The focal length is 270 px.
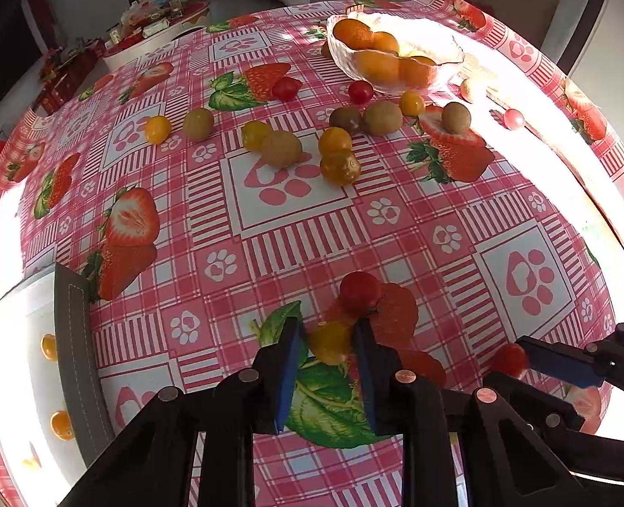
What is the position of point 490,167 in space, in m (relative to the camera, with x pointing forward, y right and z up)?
(0.160, 0.132, 0.065)

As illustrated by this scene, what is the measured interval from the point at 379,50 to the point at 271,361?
0.258 m

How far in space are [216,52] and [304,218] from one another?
27.4 centimetres

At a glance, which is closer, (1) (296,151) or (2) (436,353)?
(2) (436,353)

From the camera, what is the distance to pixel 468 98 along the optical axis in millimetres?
185

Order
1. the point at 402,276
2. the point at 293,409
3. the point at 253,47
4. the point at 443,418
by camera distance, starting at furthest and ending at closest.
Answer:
the point at 253,47 > the point at 402,276 > the point at 293,409 > the point at 443,418

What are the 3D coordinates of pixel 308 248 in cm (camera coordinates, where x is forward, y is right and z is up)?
(14.3, -0.2, 0.3)

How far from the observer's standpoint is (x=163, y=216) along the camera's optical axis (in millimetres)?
157

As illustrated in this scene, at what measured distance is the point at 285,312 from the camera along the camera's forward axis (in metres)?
0.130

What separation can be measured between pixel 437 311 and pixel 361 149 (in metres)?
0.114

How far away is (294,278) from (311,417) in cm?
7.1

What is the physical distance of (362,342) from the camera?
9.7 centimetres

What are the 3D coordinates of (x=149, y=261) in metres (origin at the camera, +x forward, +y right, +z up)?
(0.145, -0.102, -0.005)

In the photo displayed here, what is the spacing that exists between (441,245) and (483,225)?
3.8 cm

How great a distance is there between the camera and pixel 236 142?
0.177 metres

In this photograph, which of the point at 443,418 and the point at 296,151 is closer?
the point at 443,418

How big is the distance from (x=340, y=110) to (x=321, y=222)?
0.261 feet

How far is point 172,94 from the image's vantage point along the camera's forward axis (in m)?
0.217

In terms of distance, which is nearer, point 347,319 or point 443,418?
point 443,418

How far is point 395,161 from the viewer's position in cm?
16.3

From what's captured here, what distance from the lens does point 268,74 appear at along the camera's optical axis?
212 millimetres

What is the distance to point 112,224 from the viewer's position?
0.517ft

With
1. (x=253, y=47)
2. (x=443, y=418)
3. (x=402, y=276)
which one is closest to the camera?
(x=443, y=418)
